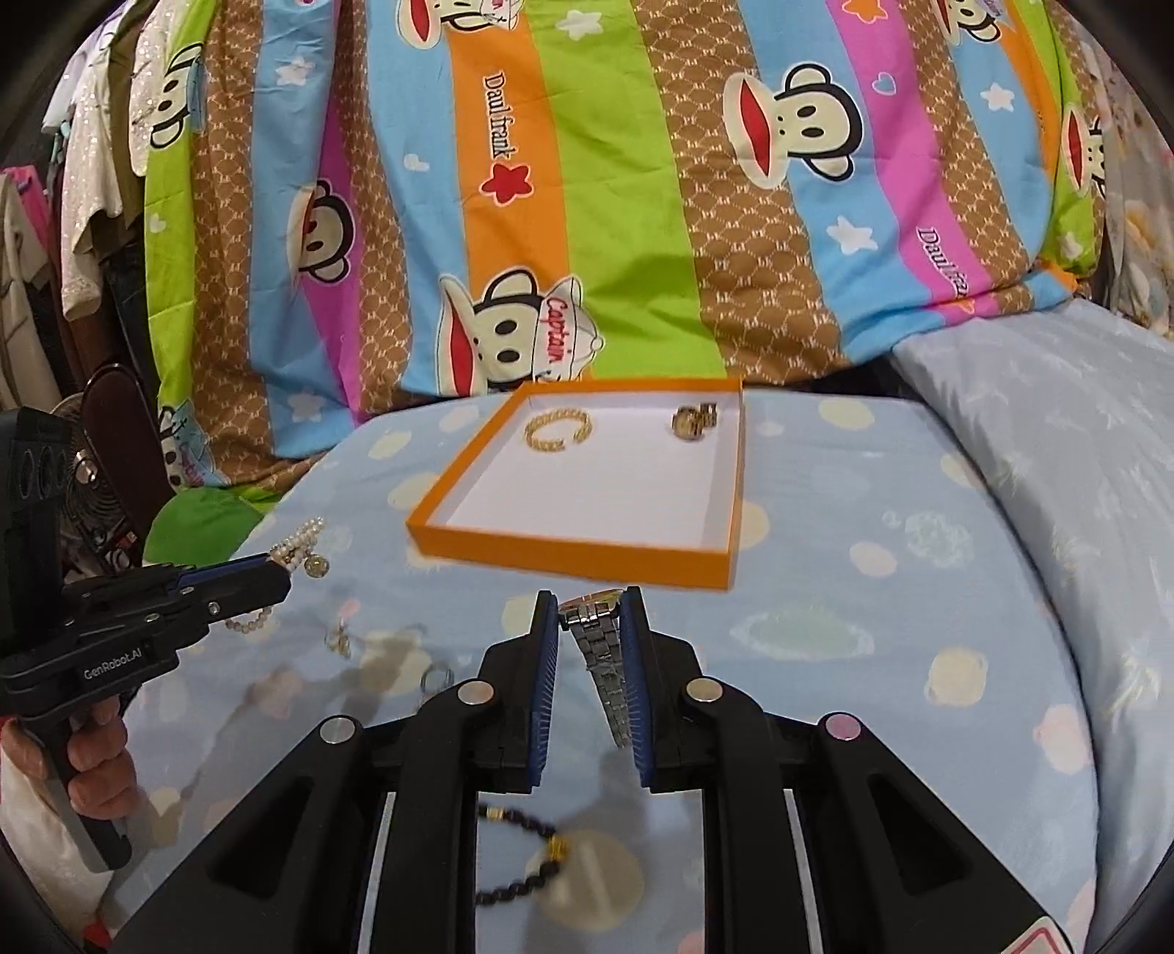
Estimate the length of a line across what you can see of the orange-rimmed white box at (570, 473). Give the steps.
Real size ≈ 21.5 cm
Edges: (450, 465), (741, 485)
Size in pixels = √((741 − 450)² + (485 − 465)²) = 292 px
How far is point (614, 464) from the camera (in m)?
0.347
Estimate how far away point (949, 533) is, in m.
0.219
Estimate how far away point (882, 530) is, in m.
0.237
